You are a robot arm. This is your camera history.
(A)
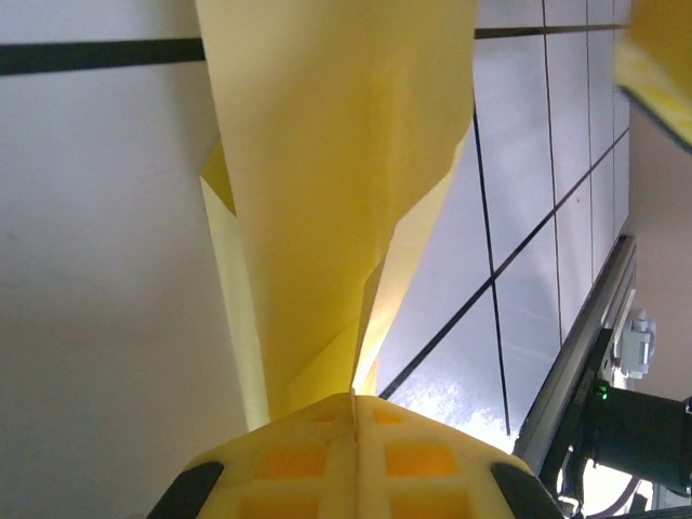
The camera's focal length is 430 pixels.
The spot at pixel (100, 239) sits 68 mm from the camera.
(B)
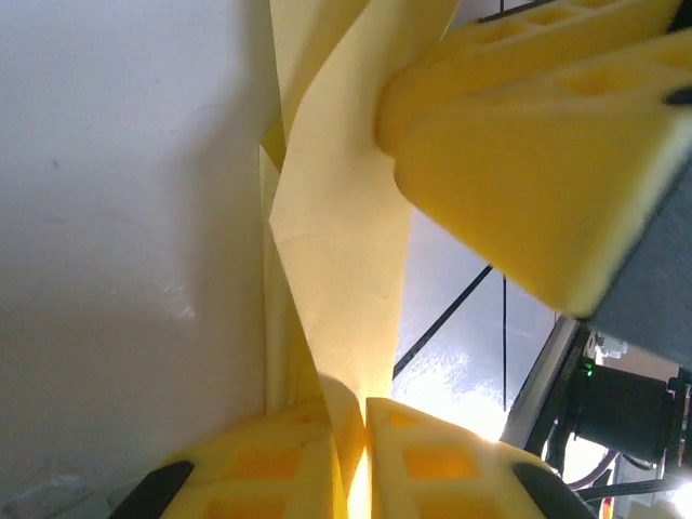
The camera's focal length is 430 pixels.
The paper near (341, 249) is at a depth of 92 mm.
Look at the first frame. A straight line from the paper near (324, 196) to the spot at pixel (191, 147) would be 34 mm long.
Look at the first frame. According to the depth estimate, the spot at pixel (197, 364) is 83 mm from the camera.
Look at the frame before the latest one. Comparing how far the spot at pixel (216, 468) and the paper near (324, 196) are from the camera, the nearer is the spot at pixel (216, 468).
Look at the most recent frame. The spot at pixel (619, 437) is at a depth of 313 mm.
